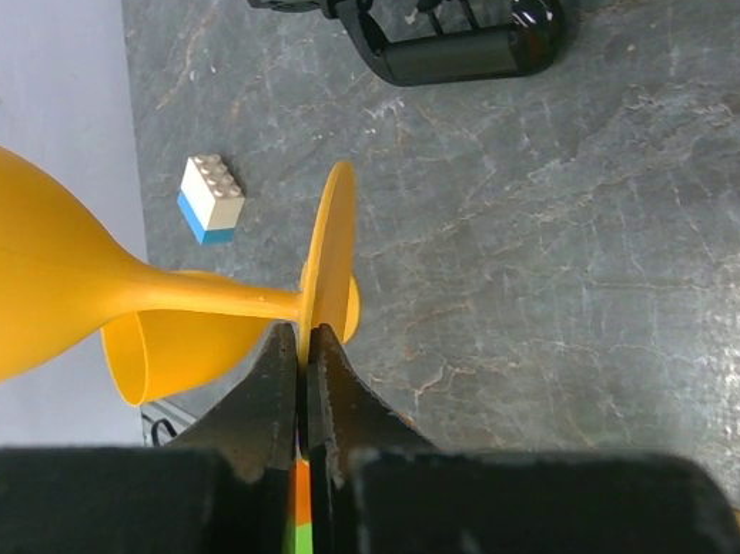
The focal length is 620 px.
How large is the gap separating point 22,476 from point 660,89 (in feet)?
0.984

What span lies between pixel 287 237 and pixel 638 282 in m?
0.295

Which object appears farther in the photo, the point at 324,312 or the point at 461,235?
the point at 461,235

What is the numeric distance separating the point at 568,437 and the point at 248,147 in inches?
14.23

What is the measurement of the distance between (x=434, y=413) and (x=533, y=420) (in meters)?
0.078

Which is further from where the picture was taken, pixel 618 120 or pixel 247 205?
pixel 247 205

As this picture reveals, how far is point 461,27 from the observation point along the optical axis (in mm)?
333

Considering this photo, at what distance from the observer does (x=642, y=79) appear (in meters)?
0.283

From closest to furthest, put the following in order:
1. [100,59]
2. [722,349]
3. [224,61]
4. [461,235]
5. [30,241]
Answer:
1. [30,241]
2. [722,349]
3. [461,235]
4. [224,61]
5. [100,59]

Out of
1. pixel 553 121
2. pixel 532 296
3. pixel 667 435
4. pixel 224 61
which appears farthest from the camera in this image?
pixel 224 61

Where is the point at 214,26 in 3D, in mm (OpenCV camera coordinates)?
(-148, -238, 567)

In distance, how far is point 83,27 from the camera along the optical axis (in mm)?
784

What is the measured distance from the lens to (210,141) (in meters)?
0.600

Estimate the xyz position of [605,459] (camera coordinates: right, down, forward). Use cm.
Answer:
(1.3, 1.0, 3.6)

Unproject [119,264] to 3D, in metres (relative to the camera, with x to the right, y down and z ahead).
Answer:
(-0.065, -0.003, 0.153)

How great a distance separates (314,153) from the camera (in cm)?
47.4

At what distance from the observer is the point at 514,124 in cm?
33.6

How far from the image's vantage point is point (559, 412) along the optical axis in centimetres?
33.9

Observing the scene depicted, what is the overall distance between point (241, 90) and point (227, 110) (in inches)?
1.35

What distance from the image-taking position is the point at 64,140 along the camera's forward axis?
0.778 m

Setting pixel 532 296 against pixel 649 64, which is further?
pixel 532 296

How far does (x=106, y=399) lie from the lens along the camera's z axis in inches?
33.02

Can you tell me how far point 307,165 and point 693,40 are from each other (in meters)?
0.284
